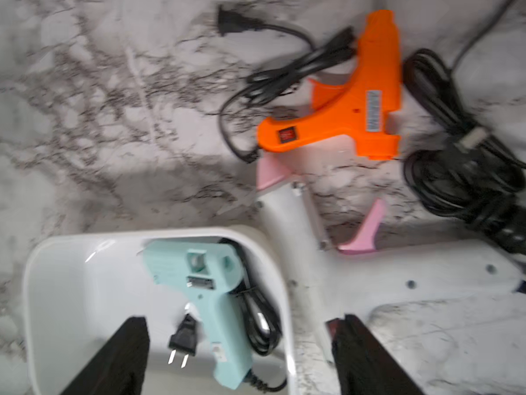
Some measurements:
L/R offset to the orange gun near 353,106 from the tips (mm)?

Estimate: 84 millimetres right.

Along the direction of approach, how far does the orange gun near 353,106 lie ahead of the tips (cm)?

Close to 16.1 centimetres.

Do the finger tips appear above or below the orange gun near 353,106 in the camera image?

The finger tips appear below the orange gun near 353,106 in the camera image.

